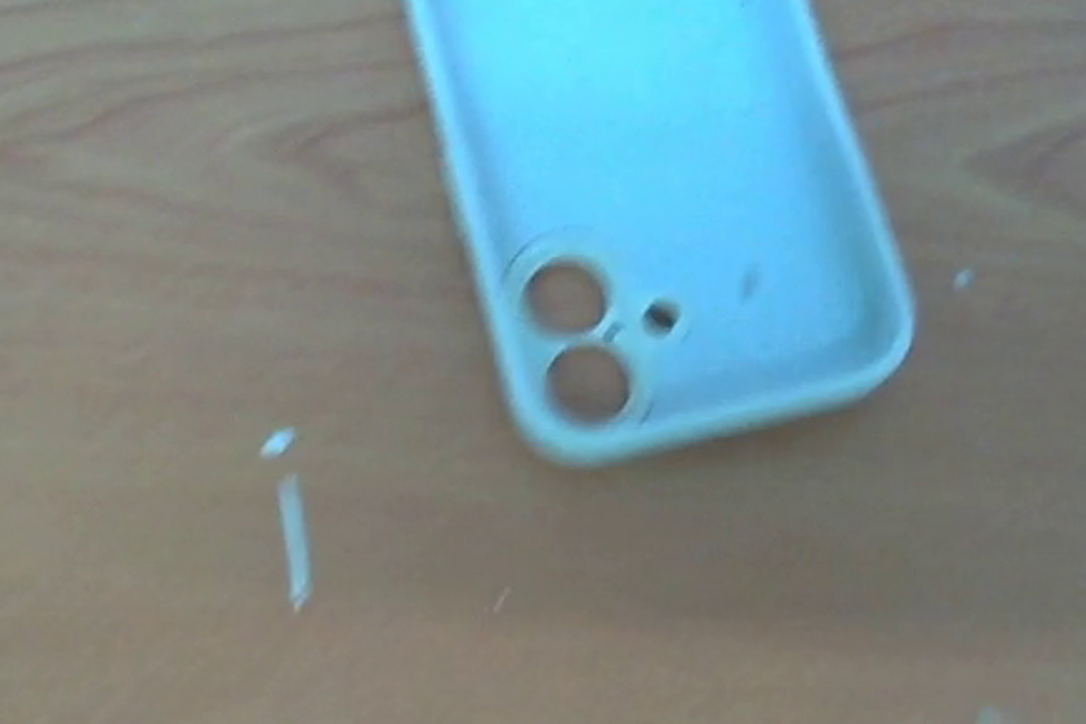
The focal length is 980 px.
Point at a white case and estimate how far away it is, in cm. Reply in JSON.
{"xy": [642, 123], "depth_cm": 19.4}
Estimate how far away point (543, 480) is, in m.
0.185
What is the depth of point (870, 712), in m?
0.175
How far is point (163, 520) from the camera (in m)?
0.186
